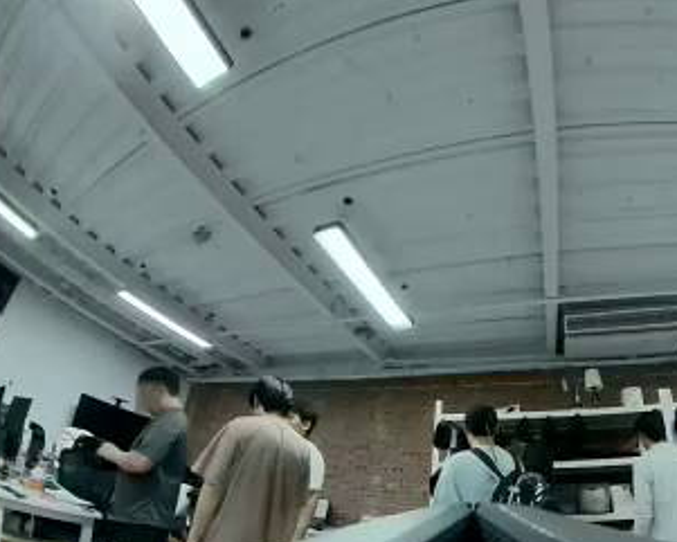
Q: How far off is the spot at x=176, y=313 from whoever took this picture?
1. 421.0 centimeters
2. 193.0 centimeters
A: 1
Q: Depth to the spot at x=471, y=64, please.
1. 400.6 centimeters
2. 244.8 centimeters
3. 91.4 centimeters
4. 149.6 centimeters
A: 4
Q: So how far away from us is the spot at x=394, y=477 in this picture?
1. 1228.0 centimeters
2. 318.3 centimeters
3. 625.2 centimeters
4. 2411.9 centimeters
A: 2
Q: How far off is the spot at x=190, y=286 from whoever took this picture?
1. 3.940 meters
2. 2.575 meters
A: 1
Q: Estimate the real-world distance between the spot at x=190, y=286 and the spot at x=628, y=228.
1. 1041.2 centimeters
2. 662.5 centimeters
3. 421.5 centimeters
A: 3
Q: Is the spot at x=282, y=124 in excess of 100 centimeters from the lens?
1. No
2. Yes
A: 2
